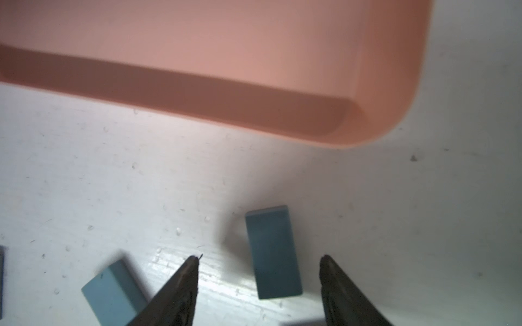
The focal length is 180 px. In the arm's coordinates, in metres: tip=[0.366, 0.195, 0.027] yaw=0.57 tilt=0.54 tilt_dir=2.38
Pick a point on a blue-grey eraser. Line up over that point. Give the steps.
Blue-grey eraser: at (272, 251)
Where the gripper would land: (262, 259)
Error right in the picture ≈ 0.006 m
Error up in the picture ≈ 0.004 m
Picture right, in the arm's axes = (cos(yaw), sin(yaw)) = (cos(0.57), sin(0.57)) = (0.842, 0.540)
Picture up, in the arm's axes = (-sin(yaw), cos(yaw)) = (-0.540, 0.842)
Move = error right × picture right + error up × picture up = 0.006 × (0.842, 0.540) + 0.004 × (-0.540, 0.842) = (0.003, 0.007) m
Goal = tip + move = (0.366, 0.195) + (0.003, 0.007) = (0.369, 0.202) m
Distance to move = √(0.003² + 0.007²) = 0.008 m
Lined up to begin with (within 0.02 m)? 0.008 < 0.02, so yes
